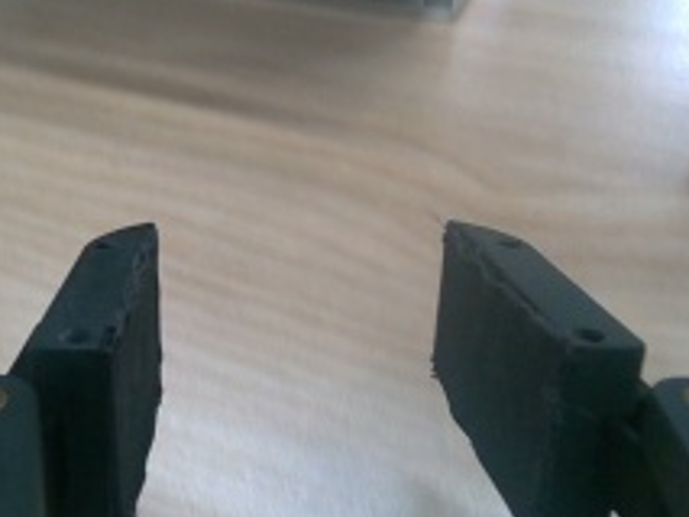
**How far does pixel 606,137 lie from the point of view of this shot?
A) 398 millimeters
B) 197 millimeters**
B) 197 millimeters

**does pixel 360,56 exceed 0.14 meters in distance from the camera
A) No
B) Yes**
B) Yes

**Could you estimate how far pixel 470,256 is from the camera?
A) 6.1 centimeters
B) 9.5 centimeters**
B) 9.5 centimeters

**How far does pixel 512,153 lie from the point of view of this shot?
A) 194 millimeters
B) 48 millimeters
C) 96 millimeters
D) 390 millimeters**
A) 194 millimeters

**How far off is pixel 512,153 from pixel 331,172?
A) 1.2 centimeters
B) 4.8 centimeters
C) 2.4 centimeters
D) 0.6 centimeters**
B) 4.8 centimeters

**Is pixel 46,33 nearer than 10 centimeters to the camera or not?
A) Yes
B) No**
B) No

